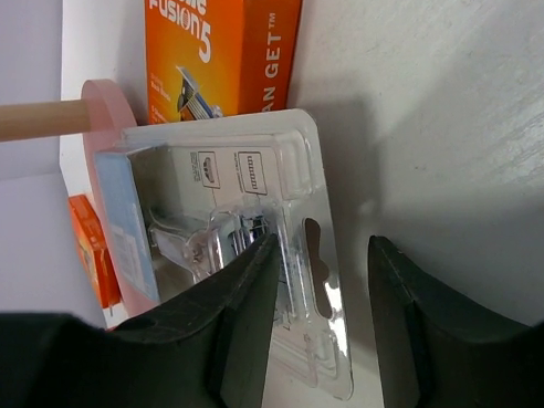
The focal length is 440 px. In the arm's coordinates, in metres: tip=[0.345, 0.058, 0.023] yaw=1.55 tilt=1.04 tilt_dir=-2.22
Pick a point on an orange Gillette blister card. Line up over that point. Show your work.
Orange Gillette blister card: at (221, 23)
Going straight down, the gripper lands at: (315, 238)
Error right in the image ≈ -0.054 m
Error up in the image ≈ 0.070 m
Image right, in the arm's axes = (cos(yaw), sin(yaw)) = (cos(1.55), sin(1.55)) = (0.021, 1.000)
Image up, in the arm's axes = (-sin(yaw), cos(yaw)) = (-1.000, 0.021)
Move = error right · image right + error up · image up = -0.054 · (0.021, 1.000) + 0.070 · (-1.000, 0.021) = (-0.071, -0.053) m
Target = tip + move = (0.345, 0.058) + (-0.071, -0.053) = (0.274, 0.005) m
Length of the move = √((-0.071)² + (-0.053)²) = 0.089 m
Lined up already (within 0.02 m)? 0.089 ≥ 0.02, so no
